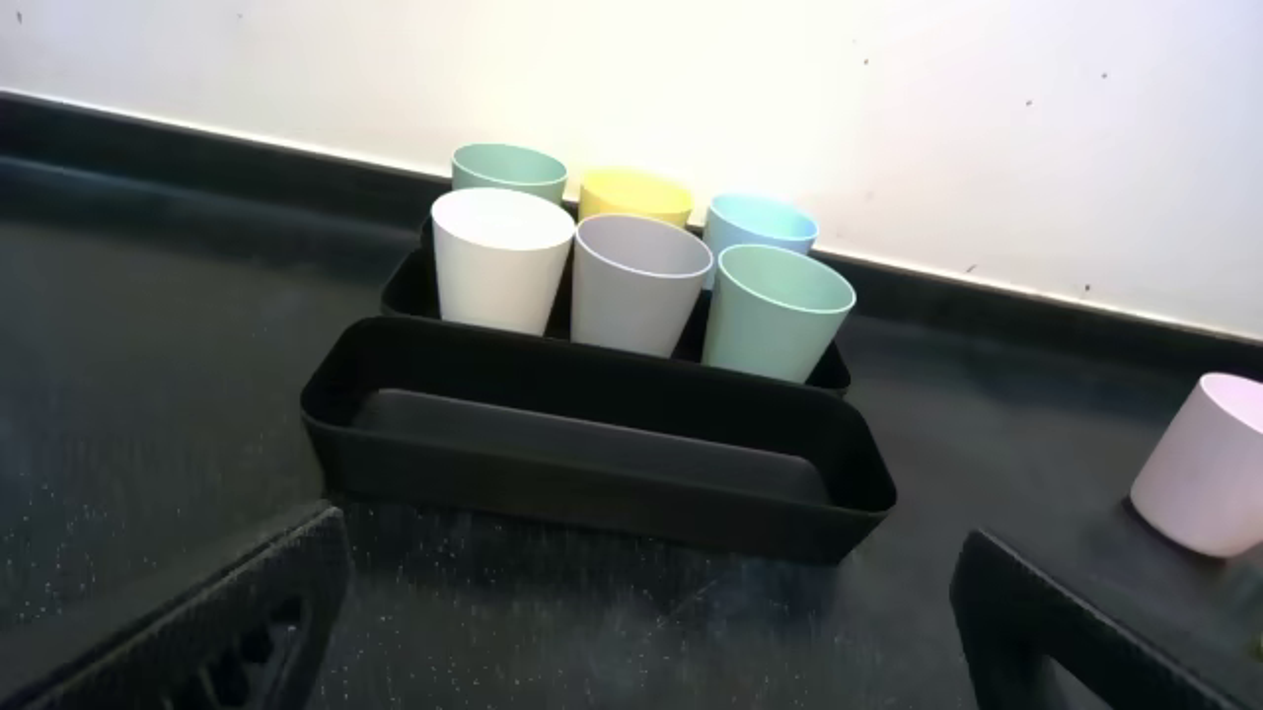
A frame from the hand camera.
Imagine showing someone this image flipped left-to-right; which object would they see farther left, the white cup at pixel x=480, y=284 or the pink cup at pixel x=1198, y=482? the pink cup
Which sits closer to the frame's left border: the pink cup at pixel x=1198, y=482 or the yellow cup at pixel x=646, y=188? the yellow cup
